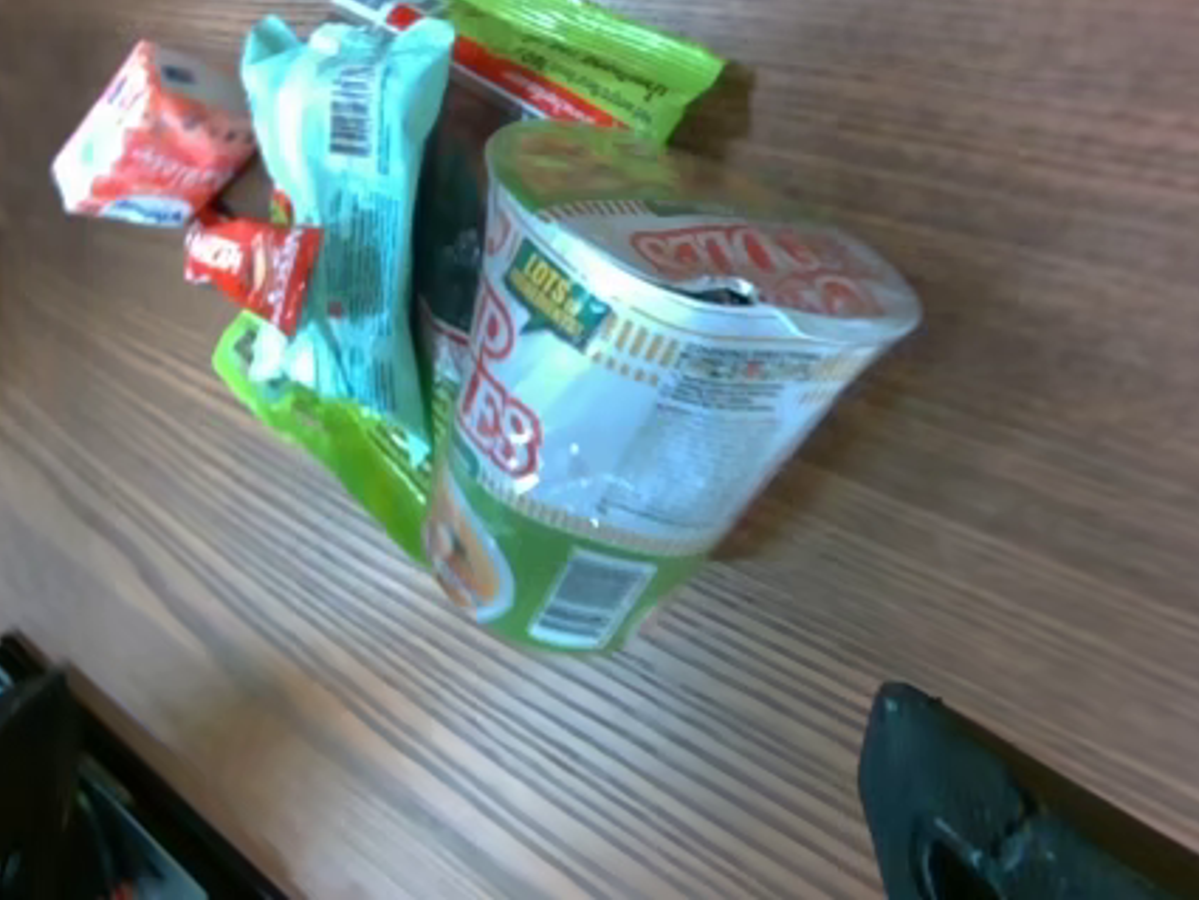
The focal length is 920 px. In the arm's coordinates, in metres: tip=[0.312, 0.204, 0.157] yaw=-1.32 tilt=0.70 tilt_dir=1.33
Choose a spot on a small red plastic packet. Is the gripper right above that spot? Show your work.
Small red plastic packet: pixel (255, 255)
Spot straight below the gripper: (872, 467)
Offset right in the picture ~ -0.185 m
Offset up in the picture ~ 0.055 m
Picture right, in the arm's axes = (cos(yaw), sin(yaw)) = (cos(-1.32), sin(-1.32)) = (0.248, -0.969)
Picture up, in the arm's axes = (-sin(yaw), cos(yaw)) = (0.969, 0.248)
Move = offset right * picture right + offset up * picture up = -0.185 * (0.248, -0.969) + 0.055 * (0.969, 0.248) = (0.007, 0.193) m
Target = tip + move = (0.312, 0.204) + (0.007, 0.193) = (0.319, 0.397) m
Distance to move = sqrt(0.007**2 + 0.193**2) = 0.193 m
Lined up (within 0.02 m)? 0.193 >= 0.02, so no
